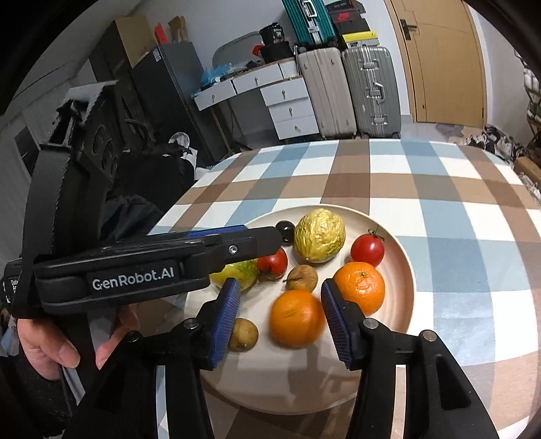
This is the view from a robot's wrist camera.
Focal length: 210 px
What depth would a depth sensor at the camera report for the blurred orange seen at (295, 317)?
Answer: 4.9 inches.
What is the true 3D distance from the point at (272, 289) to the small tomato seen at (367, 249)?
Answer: 3.6 inches.
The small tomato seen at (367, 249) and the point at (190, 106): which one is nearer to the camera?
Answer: The small tomato seen at (367, 249).
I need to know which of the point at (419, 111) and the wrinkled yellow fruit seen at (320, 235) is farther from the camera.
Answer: The point at (419, 111).
